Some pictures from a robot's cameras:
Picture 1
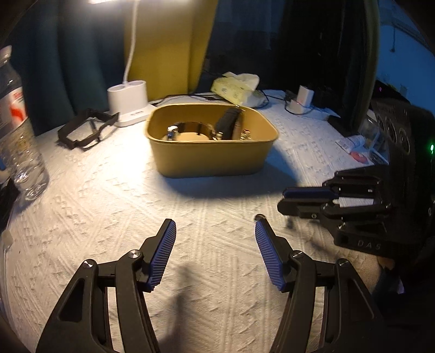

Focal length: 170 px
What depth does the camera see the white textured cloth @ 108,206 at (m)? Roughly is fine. 0.15
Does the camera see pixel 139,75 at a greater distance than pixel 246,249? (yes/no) Yes.
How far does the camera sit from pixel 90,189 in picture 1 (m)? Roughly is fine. 0.17
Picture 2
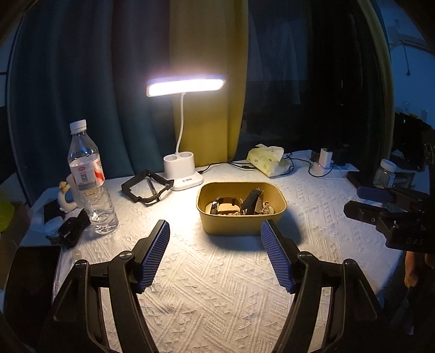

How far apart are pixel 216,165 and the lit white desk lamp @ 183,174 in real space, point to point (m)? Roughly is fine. 0.14
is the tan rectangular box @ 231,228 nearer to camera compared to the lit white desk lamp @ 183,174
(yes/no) Yes.
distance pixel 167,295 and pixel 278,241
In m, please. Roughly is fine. 0.19
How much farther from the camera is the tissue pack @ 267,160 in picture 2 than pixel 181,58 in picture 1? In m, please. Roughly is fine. 0.13
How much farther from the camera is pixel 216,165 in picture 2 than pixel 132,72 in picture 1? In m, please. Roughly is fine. 0.26
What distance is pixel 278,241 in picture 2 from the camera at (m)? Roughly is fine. 0.09
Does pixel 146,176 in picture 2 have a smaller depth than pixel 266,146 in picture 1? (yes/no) No.
